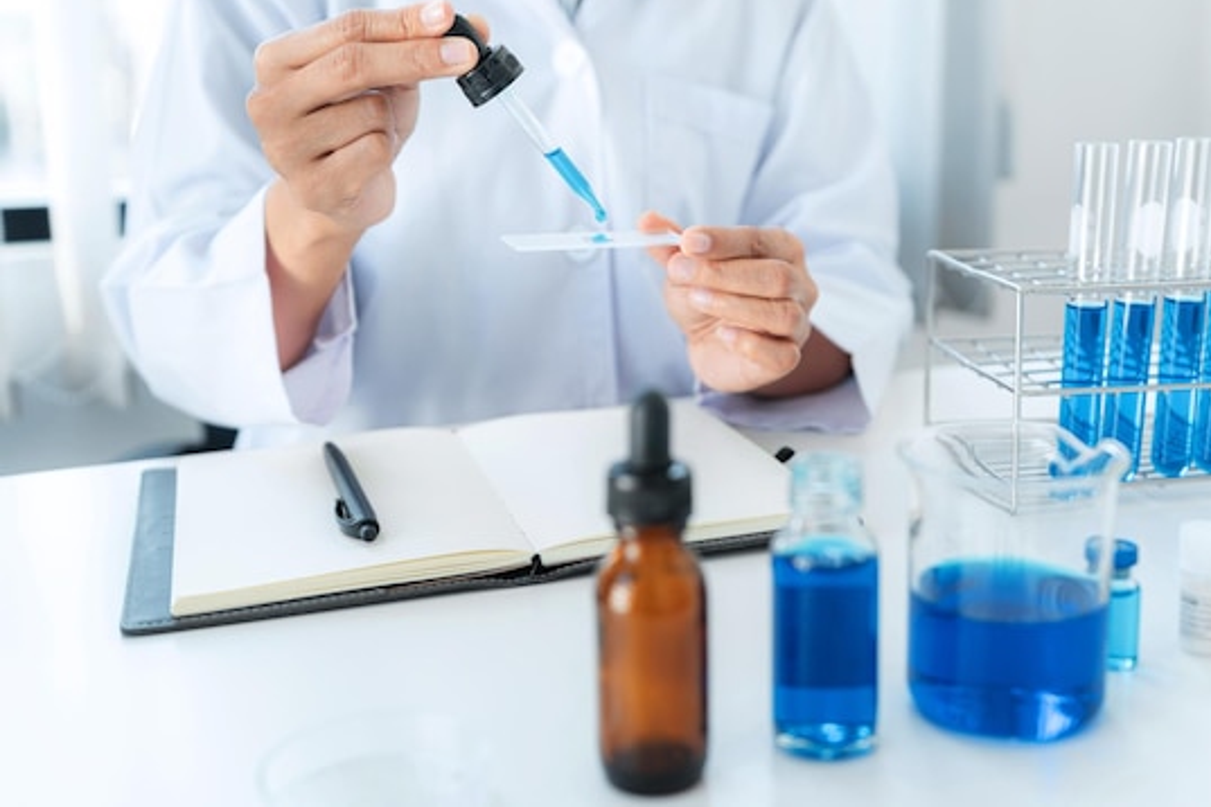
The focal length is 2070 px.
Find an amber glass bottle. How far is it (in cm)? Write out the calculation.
Location: (652, 618)
Edge pixels: (648, 393), (652, 790)
Span in pixels = √((652 - 648)² + (790 - 393)²) = 397 px
Physical span ≈ 11.9 cm
Distance from the camera = focal length × physical span / span in pixels = 2070 × 11.9 / 397 = 62.0 cm
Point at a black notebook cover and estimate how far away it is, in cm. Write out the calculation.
Location: (156, 571)
Edge pixels: (129, 571), (765, 544)
Span in pixels = √((765 - 129)² + (571 - 544)²) = 637 px
Physical span ≈ 25.1 cm
Distance from the camera = focal length × physical span / span in pixels = 2070 × 25.1 / 637 = 81.6 cm
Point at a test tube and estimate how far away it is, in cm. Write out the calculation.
Location: (1185, 300)
Edge pixels: (1167, 472), (1198, 138)
Span in pixels = √((1198 - 1167)² + (472 - 138)²) = 335 px
Physical span ≈ 14.1 cm
Distance from the camera = focal length × physical span / span in pixels = 2070 × 14.1 / 335 = 87.1 cm
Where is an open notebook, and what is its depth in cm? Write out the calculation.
Location: (427, 512)
Edge pixels: (134, 553), (779, 463)
Span in pixels = √((779 - 134)² + (553 - 463)²) = 651 px
Physical span ≈ 26.4 cm
Distance from the camera = focal length × physical span / span in pixels = 2070 × 26.4 / 651 = 83.9 cm
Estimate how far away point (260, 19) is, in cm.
105.4
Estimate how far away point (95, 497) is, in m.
0.91
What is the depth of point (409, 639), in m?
0.76
